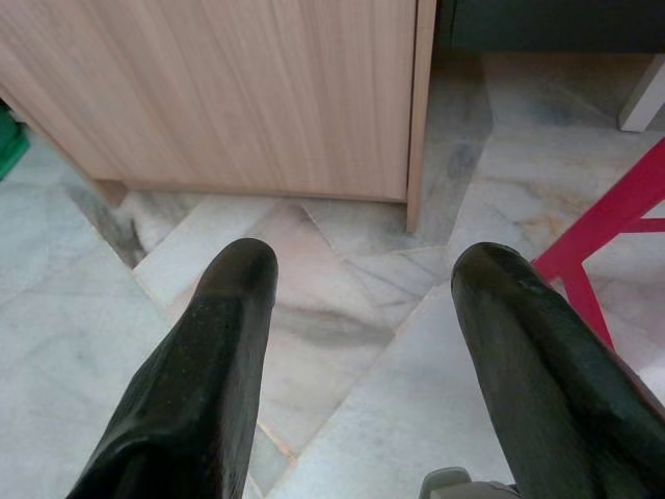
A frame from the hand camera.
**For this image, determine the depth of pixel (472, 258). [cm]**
About 9.4 centimeters from the camera.

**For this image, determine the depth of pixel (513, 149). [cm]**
About 79.8 centimeters from the camera.

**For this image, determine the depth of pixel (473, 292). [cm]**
About 8.9 centimeters from the camera.

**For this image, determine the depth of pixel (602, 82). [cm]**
About 86.3 centimeters from the camera.

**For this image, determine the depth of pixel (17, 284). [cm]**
About 75.8 centimeters from the camera.

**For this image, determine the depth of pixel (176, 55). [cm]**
About 47.5 centimeters from the camera.

